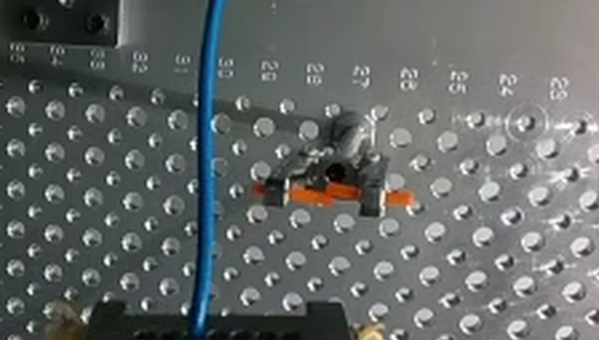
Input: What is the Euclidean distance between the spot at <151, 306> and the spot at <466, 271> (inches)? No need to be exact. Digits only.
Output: 6
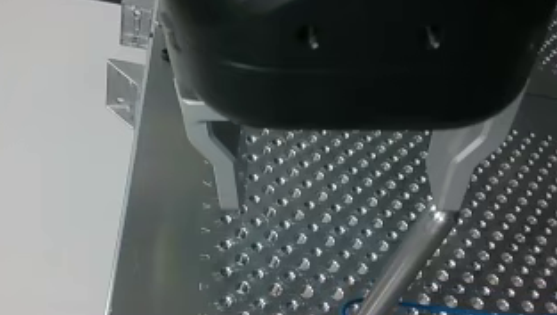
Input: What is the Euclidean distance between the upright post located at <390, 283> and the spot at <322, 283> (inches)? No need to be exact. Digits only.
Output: 5
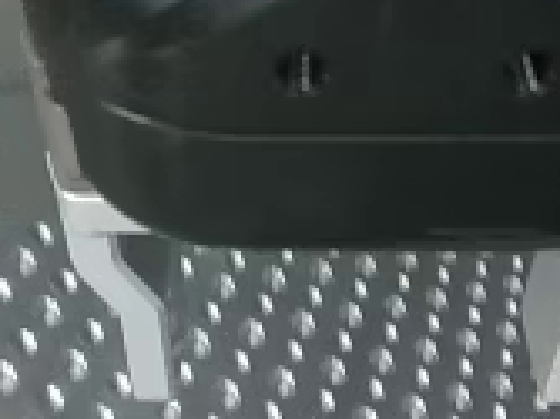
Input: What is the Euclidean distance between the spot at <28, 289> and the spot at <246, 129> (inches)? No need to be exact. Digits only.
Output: 8
